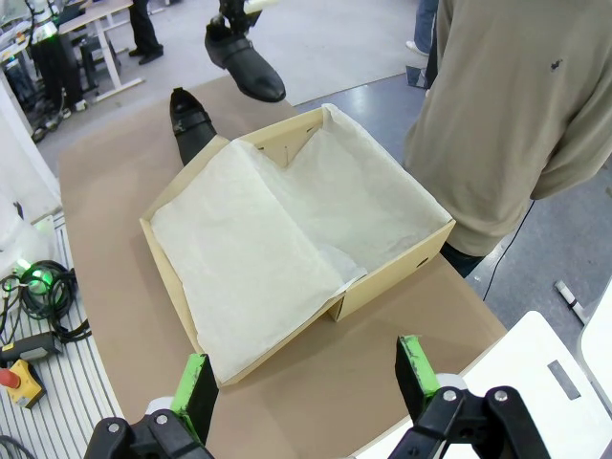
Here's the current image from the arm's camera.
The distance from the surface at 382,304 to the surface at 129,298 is 0.4 m.
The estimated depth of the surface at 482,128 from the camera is 0.4 m.
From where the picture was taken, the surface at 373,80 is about 2.1 m away.
